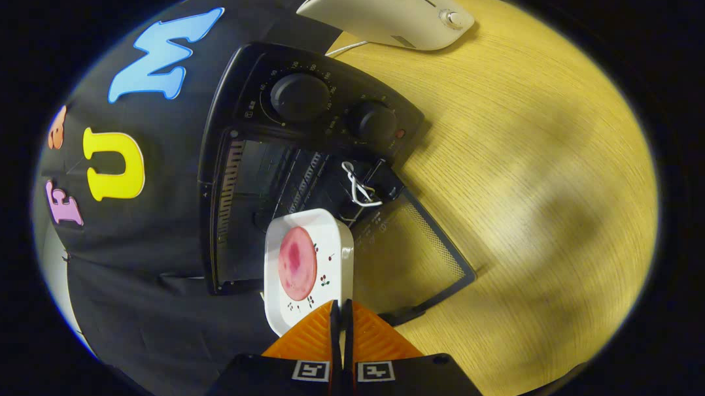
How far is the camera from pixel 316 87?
0.110 meters

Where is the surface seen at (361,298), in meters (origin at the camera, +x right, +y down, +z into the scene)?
(0.013, 0.144, 0.236)

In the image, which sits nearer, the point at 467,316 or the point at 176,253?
the point at 467,316

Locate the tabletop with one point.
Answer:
(526, 173)

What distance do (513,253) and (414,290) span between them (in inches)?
4.07

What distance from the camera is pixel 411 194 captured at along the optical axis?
0.566ft

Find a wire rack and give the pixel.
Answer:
(303, 180)

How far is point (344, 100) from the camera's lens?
0.132 meters

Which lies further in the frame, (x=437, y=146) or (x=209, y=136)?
(x=437, y=146)

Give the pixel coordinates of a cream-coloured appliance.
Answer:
(388, 9)

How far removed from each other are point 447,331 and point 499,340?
0.060 m

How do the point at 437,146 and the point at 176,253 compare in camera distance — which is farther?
the point at 176,253

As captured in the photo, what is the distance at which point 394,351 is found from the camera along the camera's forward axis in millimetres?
71

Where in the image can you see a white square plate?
(336,244)

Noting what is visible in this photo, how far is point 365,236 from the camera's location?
0.243 m

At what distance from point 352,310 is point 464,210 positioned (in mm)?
128

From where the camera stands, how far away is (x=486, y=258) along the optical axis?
5.54 inches

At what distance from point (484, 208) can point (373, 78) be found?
145 millimetres

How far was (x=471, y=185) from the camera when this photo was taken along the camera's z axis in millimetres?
160

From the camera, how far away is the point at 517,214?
12.5 centimetres

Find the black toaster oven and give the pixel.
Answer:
(251,173)

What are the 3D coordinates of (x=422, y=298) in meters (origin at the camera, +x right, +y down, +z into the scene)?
(0.068, 0.109, 0.172)
